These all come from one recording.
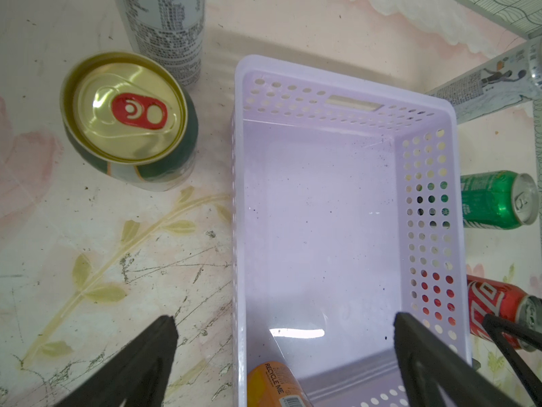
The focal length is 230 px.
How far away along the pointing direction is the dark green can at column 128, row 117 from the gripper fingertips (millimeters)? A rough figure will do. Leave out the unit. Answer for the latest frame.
58

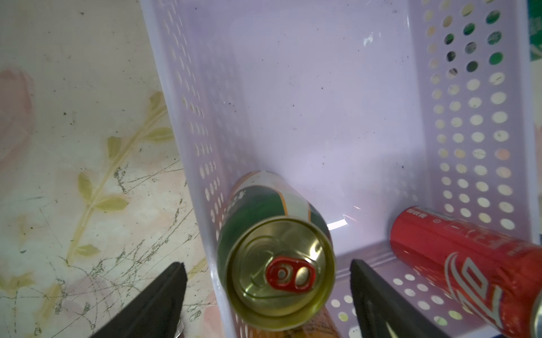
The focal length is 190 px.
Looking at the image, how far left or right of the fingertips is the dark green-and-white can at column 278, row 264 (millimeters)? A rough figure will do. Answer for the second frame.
5 to the right

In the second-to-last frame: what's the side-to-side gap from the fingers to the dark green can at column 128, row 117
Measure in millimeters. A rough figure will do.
79 to the left

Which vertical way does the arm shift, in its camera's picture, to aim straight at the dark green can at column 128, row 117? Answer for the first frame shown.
up

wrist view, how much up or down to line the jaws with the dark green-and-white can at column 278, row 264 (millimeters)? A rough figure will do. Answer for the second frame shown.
8 up

